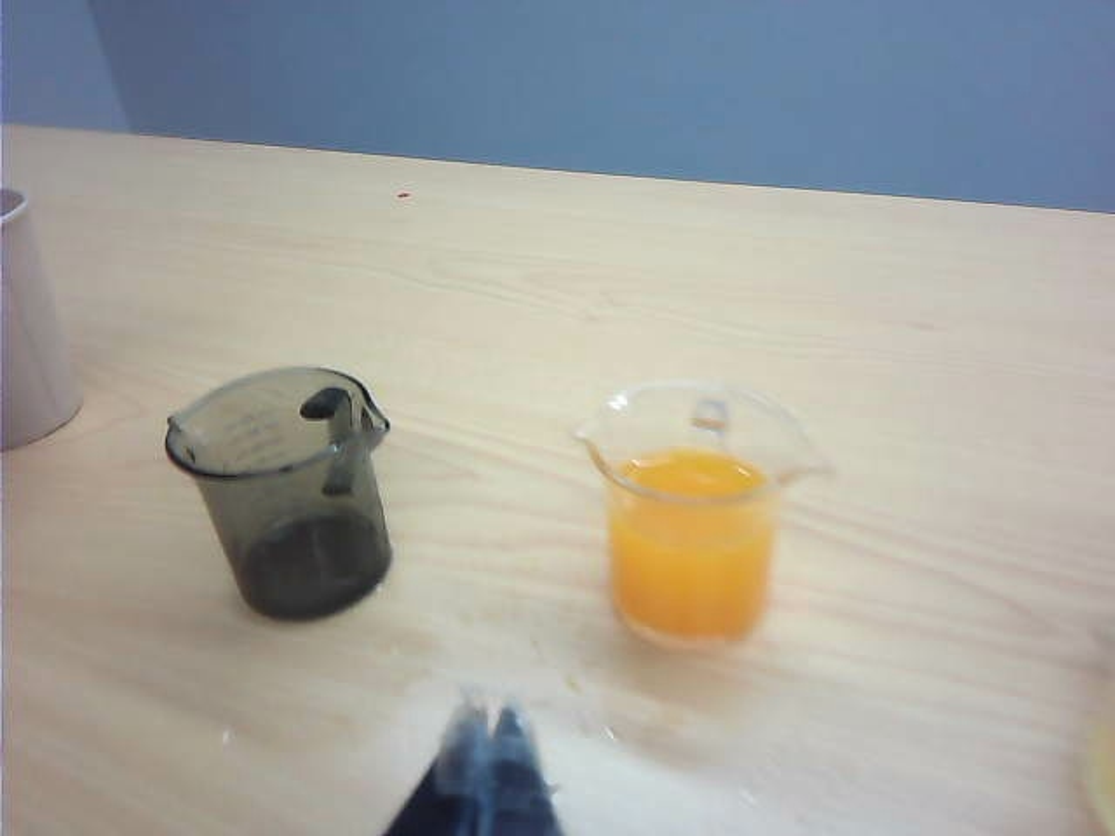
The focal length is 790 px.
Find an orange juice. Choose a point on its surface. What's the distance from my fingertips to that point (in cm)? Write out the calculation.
Where the fingertips would meet: pixel (493, 723), depth ≈ 9.6 cm
Orange juice: pixel (690, 540), depth ≈ 22.0 cm
Forward = object depth - fingertip depth = 22.0 - 9.6 = 12.4 cm
Right of the fingertips ≈ 4.3 cm
Down from the fingertips ≈ -0.2 cm
Straight-line distance = √(forward² + right² + down²) = √(12.4² + 4.3² + (-0.2)²) = 13.1 cm
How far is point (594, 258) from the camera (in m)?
0.485
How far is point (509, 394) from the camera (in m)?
0.362
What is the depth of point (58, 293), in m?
0.473
